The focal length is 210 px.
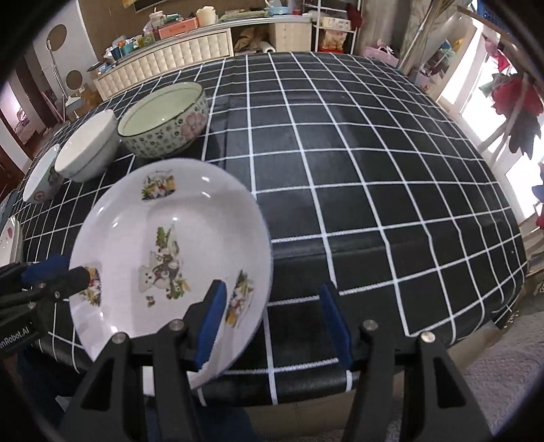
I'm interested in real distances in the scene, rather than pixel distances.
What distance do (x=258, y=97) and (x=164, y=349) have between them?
0.290 metres

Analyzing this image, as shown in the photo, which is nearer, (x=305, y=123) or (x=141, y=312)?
(x=141, y=312)

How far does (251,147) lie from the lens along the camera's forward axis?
7.71 inches

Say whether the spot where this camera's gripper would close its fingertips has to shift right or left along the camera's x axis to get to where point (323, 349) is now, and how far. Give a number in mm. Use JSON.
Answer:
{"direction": "right", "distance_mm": 31}

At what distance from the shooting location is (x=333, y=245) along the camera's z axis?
149 millimetres

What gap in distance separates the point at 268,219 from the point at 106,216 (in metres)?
0.144

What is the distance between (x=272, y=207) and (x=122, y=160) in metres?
0.210

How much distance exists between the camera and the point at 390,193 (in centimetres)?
16.7

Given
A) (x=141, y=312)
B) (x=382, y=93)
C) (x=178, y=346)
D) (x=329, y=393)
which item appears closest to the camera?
(x=178, y=346)

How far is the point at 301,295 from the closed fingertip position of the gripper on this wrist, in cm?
1.9

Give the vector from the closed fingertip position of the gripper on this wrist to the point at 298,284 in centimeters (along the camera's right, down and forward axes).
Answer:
(1.6, -0.1, 0.8)

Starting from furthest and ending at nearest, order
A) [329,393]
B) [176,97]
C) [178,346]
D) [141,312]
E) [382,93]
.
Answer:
1. [382,93]
2. [176,97]
3. [141,312]
4. [329,393]
5. [178,346]

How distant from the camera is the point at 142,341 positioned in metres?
0.066

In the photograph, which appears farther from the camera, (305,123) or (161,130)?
(305,123)

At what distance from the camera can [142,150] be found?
0.157 meters

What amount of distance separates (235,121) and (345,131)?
12.8 cm

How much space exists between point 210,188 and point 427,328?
197 millimetres

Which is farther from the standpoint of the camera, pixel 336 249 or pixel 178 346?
pixel 336 249

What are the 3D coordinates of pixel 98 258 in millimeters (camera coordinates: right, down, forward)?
(-152, 23, 133)

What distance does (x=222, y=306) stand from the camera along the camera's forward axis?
0.102 m

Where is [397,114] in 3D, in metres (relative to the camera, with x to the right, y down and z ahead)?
(0.181, -0.170, 0.227)

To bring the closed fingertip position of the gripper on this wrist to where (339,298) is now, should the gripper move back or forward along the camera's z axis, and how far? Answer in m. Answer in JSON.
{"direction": "back", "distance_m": 0.035}

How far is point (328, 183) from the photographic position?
0.173m

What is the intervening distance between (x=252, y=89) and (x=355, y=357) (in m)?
0.326

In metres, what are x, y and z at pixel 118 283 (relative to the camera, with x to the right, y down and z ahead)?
(-0.126, 0.043, 0.132)

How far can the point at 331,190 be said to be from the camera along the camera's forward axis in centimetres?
17.0

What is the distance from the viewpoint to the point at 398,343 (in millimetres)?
66
